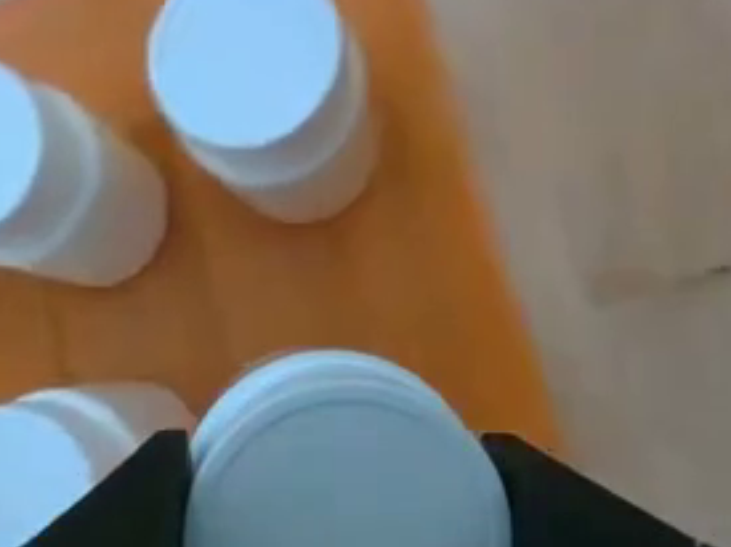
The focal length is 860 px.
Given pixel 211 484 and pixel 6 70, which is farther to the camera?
pixel 6 70

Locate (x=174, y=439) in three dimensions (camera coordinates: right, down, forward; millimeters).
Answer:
(-23, 20, 101)

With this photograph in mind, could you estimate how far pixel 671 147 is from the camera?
221mm

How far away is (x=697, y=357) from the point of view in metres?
0.214

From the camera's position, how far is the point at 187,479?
3.60 inches

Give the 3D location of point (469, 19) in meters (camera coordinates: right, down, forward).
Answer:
(0.025, -0.065, 0.229)

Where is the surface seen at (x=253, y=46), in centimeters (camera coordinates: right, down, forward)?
(-2.0, -4.1, 15.5)

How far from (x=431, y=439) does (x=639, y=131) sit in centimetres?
15.1

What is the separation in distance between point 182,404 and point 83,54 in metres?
0.101

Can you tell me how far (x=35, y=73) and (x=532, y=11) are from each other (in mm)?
135

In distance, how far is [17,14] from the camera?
23.8 cm

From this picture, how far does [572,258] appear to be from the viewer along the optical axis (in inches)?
8.64

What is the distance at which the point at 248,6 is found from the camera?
0.513 feet

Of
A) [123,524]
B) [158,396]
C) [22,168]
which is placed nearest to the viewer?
[123,524]

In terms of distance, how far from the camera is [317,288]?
224mm

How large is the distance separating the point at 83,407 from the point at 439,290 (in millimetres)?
95

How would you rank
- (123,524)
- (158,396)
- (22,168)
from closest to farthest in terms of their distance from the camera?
(123,524)
(22,168)
(158,396)

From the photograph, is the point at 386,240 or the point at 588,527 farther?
the point at 386,240

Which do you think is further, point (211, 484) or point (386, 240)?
point (386, 240)

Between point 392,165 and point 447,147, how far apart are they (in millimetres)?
15

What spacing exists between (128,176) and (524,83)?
0.334 feet

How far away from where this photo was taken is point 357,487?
0.092m

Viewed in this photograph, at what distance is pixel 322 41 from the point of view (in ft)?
0.507
